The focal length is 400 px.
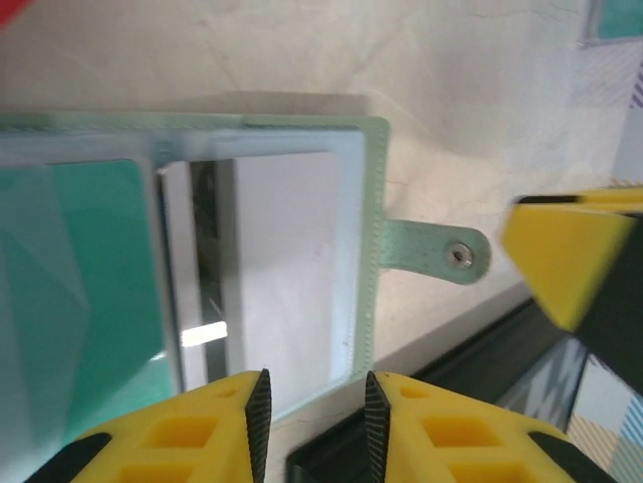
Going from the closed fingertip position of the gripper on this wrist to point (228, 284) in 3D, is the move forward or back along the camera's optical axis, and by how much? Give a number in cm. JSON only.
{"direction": "forward", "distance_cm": 1.9}

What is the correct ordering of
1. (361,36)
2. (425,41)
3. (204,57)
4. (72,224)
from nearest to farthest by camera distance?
(72,224) → (204,57) → (361,36) → (425,41)

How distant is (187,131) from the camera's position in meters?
0.098

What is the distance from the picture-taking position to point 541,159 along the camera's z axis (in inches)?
11.18

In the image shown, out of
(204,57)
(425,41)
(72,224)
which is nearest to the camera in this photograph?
(72,224)

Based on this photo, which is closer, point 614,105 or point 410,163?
point 410,163

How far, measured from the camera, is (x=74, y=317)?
0.273ft

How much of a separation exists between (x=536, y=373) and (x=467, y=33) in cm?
21.5

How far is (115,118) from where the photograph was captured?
0.089 m

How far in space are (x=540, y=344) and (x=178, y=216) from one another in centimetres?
27.5

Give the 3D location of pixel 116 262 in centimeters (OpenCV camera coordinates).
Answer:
(-4.4, 0.4, 8.6)

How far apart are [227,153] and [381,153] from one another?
0.070 metres

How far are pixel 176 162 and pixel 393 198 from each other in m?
0.102

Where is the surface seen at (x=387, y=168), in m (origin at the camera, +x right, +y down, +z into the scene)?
(0.029, -0.030, 0.162)

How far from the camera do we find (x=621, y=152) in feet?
1.657

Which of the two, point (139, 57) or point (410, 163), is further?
point (410, 163)

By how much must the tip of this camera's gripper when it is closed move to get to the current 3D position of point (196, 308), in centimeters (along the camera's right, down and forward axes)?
(-3.3, -1.8, 1.3)

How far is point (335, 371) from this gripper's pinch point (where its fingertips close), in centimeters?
6.8

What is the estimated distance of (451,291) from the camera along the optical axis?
9.24 inches

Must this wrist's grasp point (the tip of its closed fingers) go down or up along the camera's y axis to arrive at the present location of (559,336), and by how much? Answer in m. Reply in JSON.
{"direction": "down", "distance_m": 0.035}

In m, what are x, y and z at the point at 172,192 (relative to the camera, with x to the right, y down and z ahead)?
(-0.034, -0.012, 0.094)

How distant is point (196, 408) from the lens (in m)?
0.071

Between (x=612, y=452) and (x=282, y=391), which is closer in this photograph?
(x=282, y=391)

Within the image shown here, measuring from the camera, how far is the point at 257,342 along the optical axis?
124 millimetres

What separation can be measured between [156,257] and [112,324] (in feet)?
0.059

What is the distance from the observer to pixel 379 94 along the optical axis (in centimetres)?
14.8

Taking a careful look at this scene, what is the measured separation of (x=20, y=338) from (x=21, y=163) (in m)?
0.034
